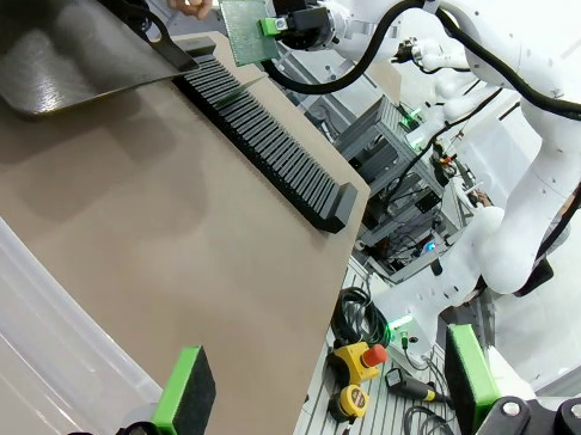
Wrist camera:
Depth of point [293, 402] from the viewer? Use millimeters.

510

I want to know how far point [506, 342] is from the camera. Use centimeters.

319.2

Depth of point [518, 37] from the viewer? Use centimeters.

58.6

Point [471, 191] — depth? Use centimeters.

285.1

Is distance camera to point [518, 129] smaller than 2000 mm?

no

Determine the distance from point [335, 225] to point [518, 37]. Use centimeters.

47.4

